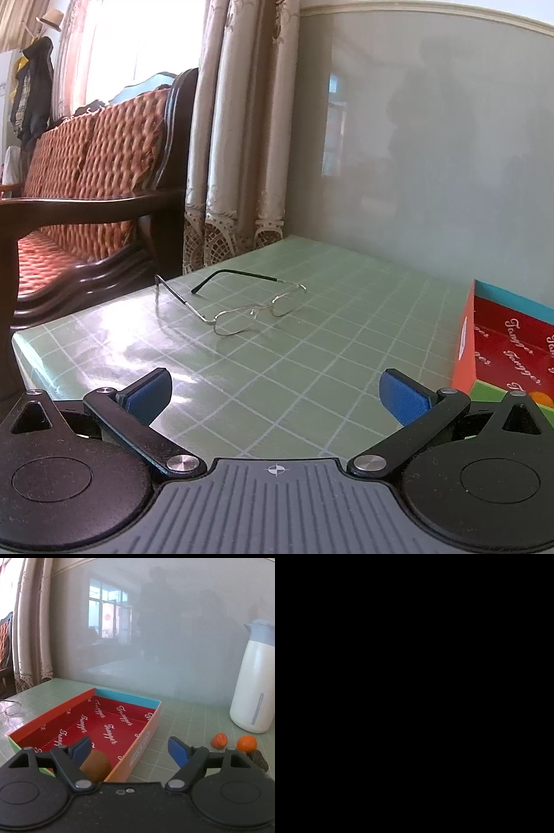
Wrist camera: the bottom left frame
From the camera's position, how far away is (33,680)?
62.1 cm

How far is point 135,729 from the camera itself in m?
0.315

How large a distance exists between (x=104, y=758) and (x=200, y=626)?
41.7 centimetres

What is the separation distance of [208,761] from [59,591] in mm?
812

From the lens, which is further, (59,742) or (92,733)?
(92,733)

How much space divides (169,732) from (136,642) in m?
0.315

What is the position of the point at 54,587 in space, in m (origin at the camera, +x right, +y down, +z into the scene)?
(-0.397, -0.538, 0.557)

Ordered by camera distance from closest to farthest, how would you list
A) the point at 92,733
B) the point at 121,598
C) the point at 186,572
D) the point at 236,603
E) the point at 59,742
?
the point at 59,742
the point at 92,733
the point at 236,603
the point at 186,572
the point at 121,598

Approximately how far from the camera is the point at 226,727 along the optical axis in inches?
12.89

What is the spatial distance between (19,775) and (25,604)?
2.469ft

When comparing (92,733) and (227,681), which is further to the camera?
(227,681)

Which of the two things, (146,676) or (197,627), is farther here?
(146,676)

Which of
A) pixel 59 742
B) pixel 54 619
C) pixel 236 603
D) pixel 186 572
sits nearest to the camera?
pixel 59 742

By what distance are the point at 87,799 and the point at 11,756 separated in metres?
0.263

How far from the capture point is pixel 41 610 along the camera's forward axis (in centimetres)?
52.5

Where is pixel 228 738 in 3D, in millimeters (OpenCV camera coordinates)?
(197, 90, 289)

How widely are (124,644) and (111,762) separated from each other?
1.312ft

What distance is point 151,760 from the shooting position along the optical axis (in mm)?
238

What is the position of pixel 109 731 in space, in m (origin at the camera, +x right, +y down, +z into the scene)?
(-0.056, 0.071, 0.303)

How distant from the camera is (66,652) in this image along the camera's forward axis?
634 mm

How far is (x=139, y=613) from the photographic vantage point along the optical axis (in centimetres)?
45.9

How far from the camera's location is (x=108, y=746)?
26.0cm

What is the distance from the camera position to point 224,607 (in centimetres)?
34.8
